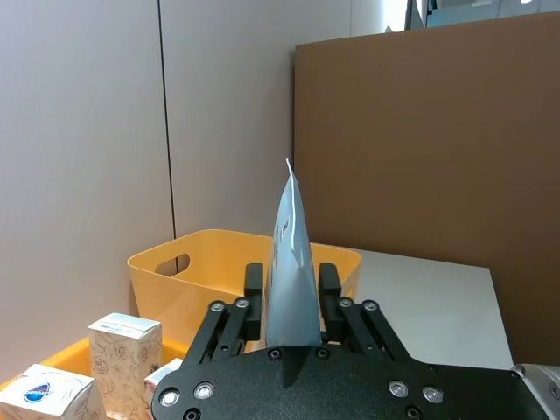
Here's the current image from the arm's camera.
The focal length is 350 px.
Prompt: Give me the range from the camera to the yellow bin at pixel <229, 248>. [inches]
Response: approximately 24.5 inches

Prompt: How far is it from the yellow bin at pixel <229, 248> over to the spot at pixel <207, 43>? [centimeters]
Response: approximately 36.0 centimeters

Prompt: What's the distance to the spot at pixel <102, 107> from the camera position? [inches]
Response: approximately 17.0 inches

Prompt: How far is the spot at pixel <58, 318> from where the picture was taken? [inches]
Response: approximately 16.1 inches

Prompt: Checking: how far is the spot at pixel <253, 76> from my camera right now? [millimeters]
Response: approximately 724 millimeters

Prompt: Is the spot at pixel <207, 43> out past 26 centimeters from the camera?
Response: yes

